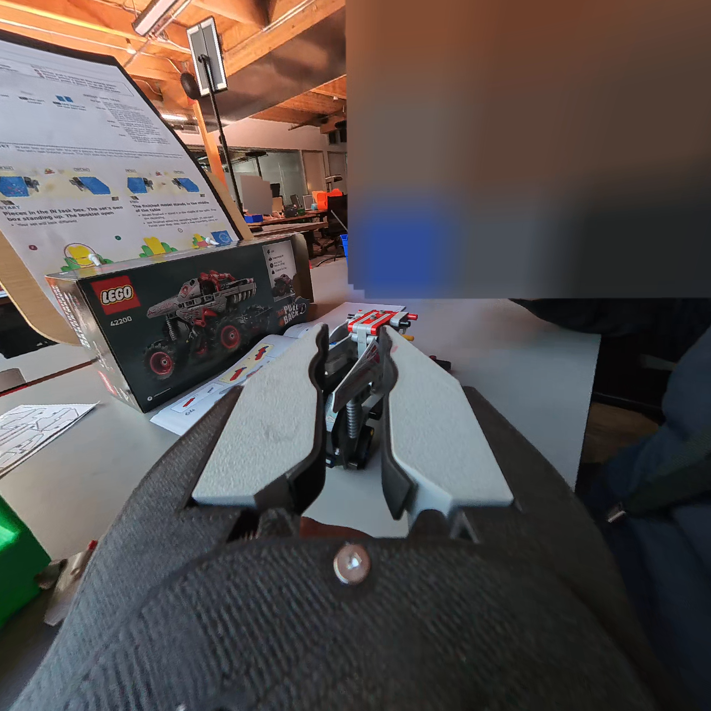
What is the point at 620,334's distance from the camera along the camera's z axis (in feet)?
1.163

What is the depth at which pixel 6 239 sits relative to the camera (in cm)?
32.6

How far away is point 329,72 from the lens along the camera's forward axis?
4.026 meters

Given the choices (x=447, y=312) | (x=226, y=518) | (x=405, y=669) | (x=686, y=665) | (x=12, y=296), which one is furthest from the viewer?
(x=447, y=312)

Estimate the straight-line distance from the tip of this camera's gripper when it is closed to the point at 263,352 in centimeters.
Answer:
26.8

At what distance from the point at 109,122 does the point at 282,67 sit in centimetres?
559.4

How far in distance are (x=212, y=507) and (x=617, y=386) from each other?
0.495m

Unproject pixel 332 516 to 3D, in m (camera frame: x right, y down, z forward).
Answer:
(-0.015, 0.103, 0.190)

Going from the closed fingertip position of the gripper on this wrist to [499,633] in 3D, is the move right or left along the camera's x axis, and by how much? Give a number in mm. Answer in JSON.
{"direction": "right", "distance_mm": 21}

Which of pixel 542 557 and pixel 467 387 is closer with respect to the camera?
pixel 542 557

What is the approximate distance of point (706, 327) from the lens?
1.014ft

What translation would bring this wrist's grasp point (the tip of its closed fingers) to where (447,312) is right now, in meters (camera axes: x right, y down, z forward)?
(0.152, -0.056, 0.339)

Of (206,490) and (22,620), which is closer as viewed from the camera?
(206,490)

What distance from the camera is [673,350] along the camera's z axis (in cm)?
34.1

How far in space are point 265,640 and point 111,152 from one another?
0.617 metres

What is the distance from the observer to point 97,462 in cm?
25.6

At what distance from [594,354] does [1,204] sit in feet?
2.234

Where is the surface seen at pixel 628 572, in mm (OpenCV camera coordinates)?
(164, 130, 178)

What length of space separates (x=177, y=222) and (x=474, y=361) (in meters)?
0.483

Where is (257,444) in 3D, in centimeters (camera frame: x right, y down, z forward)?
(-2.5, 2.3, 7.5)

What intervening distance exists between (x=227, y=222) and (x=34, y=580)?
0.516m

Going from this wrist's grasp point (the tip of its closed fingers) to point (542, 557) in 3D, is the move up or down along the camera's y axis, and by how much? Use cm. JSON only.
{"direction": "down", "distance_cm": 5.2}

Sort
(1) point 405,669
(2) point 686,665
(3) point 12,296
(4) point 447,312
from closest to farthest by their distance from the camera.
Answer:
(1) point 405,669 → (2) point 686,665 → (3) point 12,296 → (4) point 447,312

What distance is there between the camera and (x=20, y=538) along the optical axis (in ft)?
0.469

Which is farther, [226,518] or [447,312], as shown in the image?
[447,312]

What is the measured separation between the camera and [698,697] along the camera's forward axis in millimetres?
139

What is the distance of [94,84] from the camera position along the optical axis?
1.548 feet
